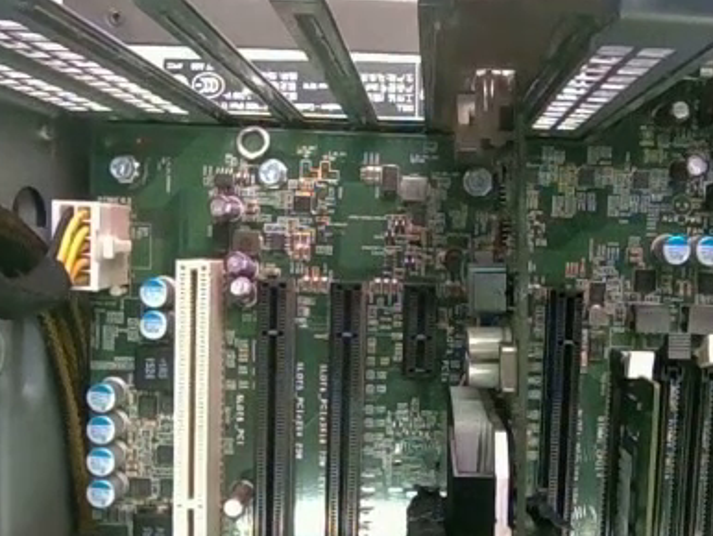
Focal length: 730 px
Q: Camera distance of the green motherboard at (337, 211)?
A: 21.0 cm
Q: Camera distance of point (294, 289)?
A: 21.1 cm
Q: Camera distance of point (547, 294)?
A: 20.2 cm
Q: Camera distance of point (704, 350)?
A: 18.4 cm
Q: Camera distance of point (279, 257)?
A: 21.2 cm
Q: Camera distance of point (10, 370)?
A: 19.3 cm
